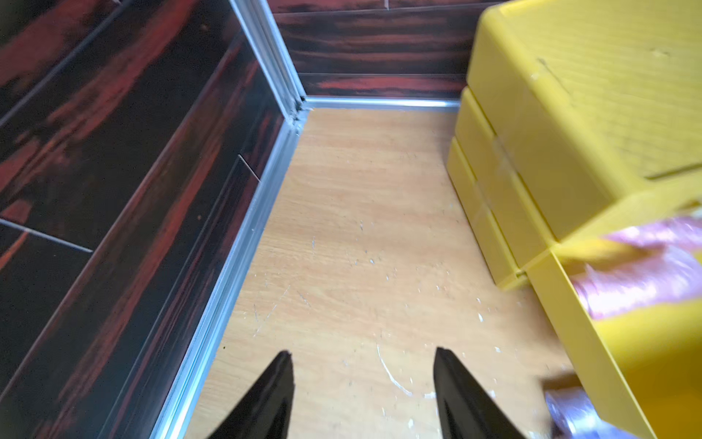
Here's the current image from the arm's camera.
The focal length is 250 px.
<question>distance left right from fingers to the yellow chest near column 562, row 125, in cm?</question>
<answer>My estimate is 14 cm to the right.</answer>
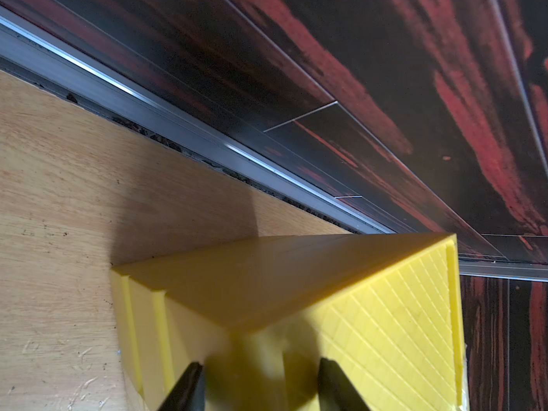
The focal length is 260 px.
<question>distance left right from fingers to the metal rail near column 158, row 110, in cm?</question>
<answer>My estimate is 11 cm to the left.</answer>
